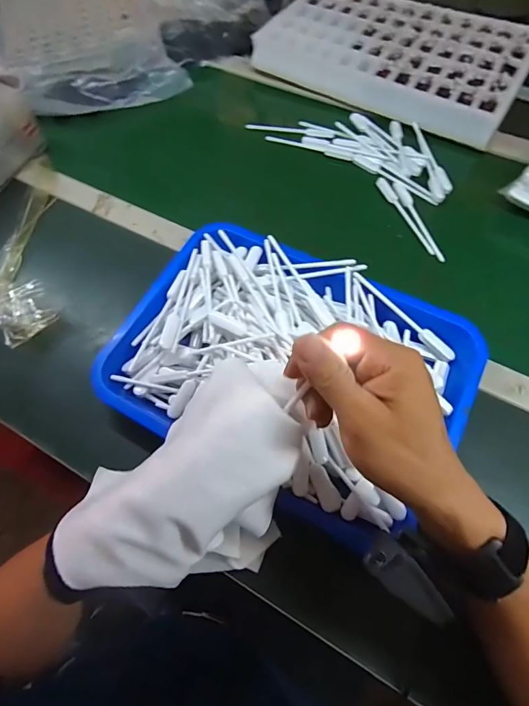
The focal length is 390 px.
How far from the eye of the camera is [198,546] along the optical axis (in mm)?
271

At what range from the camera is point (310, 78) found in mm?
659

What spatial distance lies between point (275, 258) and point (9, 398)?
35.4 centimetres

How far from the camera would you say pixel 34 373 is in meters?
0.462

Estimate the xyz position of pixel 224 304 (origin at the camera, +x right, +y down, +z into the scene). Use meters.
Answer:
(-0.047, -0.055, 0.444)

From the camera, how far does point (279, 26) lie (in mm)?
662

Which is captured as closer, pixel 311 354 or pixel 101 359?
pixel 311 354

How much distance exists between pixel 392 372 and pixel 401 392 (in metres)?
0.013

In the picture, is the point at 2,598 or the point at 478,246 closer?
the point at 2,598

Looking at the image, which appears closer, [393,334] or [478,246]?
[393,334]

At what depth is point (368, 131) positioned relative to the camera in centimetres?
61.7

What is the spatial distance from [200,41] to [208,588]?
2.949 ft

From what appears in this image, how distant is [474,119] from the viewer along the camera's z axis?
23.24 inches

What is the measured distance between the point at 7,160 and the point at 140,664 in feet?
2.250

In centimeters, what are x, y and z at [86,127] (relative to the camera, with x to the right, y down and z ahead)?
(-31.0, -39.1, 66.1)

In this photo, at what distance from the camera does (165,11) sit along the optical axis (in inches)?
28.46

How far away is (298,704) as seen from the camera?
382mm

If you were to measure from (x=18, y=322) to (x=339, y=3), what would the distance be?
78.3 cm

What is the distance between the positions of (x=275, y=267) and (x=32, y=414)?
341 mm

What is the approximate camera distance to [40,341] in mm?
466

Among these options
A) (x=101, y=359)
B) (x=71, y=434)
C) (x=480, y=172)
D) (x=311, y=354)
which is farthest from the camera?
(x=480, y=172)

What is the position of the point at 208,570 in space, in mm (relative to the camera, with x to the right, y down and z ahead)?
(-53, 202, 359)

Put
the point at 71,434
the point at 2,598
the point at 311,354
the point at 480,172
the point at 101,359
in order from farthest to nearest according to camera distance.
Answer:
the point at 480,172 > the point at 71,434 > the point at 101,359 > the point at 2,598 > the point at 311,354
